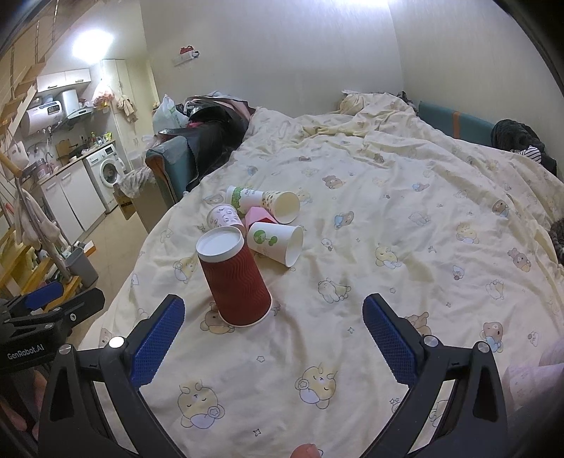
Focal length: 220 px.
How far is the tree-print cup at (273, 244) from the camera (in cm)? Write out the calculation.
Real size ≈ 6.1 cm
Edge pixels: (272, 259), (276, 223)
Size in the image = √((276 - 272)² + (259 - 223)²) = 36 px
Depth = focal length · real size / size in the image = 220 · 6.1 / 36 = 37.3 cm
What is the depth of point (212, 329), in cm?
28.6
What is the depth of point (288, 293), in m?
0.32
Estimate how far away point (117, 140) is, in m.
2.25
